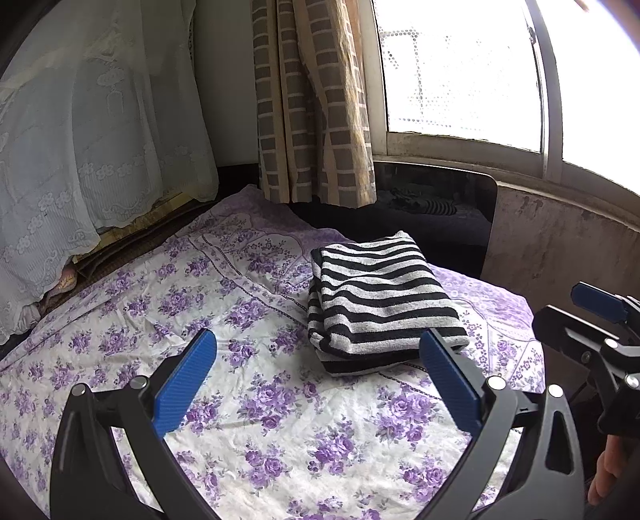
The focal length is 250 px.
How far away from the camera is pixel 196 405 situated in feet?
0.791

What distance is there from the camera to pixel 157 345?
31.9 cm

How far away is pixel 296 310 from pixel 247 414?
0.606ft

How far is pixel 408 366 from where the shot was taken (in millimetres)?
275

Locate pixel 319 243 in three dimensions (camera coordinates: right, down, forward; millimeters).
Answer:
(5, -44, 547)

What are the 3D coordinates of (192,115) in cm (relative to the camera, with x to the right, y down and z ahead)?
(-40.1, -47.4, 61.4)

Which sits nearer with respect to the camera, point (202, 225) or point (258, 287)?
point (258, 287)

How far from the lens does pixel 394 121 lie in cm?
63.7

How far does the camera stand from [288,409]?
0.778ft

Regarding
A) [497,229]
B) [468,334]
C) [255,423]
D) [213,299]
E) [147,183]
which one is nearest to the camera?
[255,423]

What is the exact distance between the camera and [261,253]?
53.5 cm

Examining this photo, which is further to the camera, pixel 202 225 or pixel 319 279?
pixel 202 225

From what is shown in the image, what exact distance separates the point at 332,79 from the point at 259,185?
0.396m

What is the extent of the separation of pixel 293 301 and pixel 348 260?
0.113 meters

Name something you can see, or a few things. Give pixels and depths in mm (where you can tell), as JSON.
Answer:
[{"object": "stained wall", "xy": [560, 248]}, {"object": "black-and-white striped garment", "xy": [380, 304], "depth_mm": 314}, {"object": "dark glossy panel", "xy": [432, 212], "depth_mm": 577}, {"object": "checked curtain", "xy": [312, 100], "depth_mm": 455}, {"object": "bright window", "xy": [460, 68]}, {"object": "purple-flowered sheet", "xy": [240, 320], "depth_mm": 378}]

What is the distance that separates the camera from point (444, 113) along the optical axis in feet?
1.888

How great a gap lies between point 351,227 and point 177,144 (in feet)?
1.973

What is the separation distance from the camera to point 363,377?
270 mm
